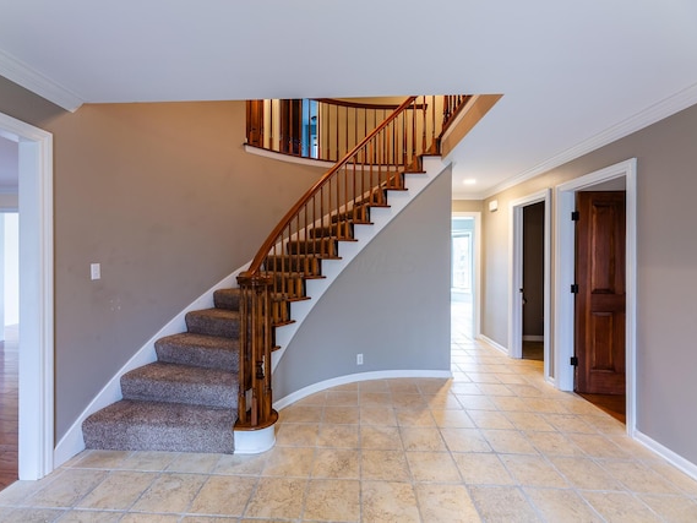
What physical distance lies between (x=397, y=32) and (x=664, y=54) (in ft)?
4.59

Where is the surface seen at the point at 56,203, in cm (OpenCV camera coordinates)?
(-181, -36, 207)

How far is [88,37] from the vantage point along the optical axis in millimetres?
1566

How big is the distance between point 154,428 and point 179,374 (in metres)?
0.41

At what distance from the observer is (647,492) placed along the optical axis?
2.02 metres

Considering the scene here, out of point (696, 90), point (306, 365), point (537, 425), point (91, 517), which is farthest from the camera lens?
point (306, 365)

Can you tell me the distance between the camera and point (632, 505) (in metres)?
1.91

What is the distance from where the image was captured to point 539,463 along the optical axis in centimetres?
226

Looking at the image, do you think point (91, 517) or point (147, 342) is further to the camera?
point (147, 342)

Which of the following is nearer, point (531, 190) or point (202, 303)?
point (202, 303)

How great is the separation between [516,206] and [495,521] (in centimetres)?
370

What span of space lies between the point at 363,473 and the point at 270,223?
289 centimetres

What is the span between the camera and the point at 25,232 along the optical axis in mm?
1958

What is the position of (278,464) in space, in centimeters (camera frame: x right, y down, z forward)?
(-45, 131, 220)

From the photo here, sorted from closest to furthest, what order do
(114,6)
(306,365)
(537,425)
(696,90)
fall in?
(114,6) < (696,90) < (537,425) < (306,365)

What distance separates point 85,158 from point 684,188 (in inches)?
155

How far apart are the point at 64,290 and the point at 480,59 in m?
2.81

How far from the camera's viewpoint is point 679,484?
210cm

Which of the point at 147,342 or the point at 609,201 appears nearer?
the point at 147,342

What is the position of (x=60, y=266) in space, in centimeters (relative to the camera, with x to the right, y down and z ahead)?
(-182, 3, 210)

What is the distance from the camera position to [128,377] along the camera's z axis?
2.59 metres

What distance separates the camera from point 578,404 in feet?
10.6

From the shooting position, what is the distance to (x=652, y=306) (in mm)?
2493
